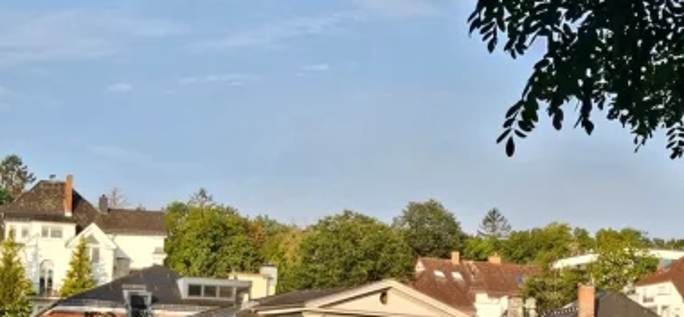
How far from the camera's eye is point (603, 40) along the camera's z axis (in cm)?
1161

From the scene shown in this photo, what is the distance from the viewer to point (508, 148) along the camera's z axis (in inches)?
458

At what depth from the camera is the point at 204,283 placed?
220 ft

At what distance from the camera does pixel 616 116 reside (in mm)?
12478

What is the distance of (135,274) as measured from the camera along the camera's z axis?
72.4 meters

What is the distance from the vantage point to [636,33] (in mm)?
11513

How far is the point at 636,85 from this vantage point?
1184 cm
